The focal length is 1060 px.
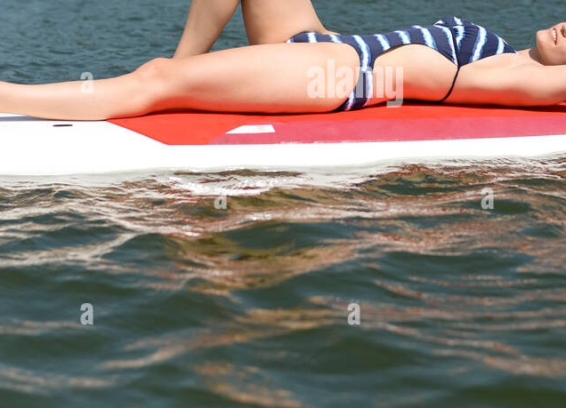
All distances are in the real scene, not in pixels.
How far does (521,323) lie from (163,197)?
7.33ft

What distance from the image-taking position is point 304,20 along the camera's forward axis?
247 inches

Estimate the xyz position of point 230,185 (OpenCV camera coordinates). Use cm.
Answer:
(-29, -10, 587)

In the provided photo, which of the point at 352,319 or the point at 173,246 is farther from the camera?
the point at 173,246

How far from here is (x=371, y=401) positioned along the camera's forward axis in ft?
12.0

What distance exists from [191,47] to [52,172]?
3.56 ft

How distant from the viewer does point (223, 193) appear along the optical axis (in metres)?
5.76

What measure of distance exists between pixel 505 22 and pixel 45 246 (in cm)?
900

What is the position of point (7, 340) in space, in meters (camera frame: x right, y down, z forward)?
(-1.04, 0.51, 4.15)

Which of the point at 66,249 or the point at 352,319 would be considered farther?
the point at 66,249

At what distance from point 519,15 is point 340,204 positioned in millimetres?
8687

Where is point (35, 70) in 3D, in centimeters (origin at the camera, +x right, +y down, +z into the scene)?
(-229, -124, 996)

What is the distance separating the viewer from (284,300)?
14.6ft

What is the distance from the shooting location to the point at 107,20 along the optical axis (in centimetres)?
1351

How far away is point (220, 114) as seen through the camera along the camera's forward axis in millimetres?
6338

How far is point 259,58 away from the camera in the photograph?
19.8ft

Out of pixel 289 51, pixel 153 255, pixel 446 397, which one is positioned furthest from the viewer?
pixel 289 51

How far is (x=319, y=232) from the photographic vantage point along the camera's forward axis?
5188 millimetres

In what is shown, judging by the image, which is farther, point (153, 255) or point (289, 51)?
point (289, 51)

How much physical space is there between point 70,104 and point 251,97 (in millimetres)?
1033

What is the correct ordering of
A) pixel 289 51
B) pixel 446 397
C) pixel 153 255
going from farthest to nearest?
pixel 289 51 → pixel 153 255 → pixel 446 397

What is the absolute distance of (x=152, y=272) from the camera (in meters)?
4.74

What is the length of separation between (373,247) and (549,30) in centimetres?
208
